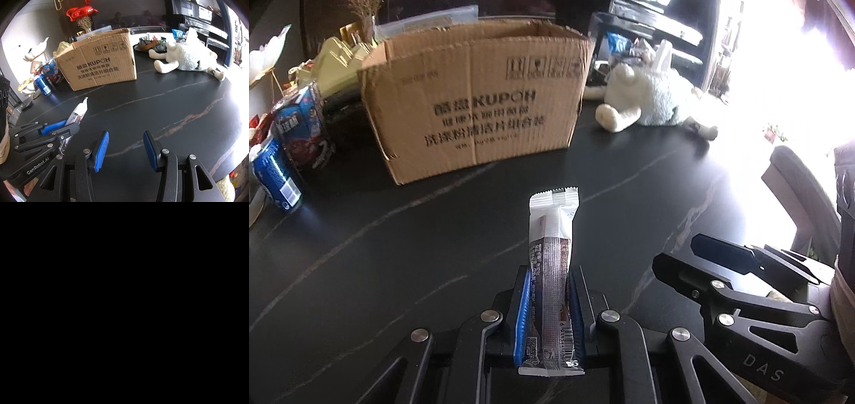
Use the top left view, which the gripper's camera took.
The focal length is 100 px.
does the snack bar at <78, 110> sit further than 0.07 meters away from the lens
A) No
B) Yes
B
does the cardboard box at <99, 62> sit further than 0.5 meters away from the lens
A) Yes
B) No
B
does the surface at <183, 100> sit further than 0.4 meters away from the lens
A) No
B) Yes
A
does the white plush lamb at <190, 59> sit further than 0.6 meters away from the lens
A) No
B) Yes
A
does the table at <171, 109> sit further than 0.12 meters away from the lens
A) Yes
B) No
A
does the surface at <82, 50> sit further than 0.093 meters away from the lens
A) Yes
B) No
A
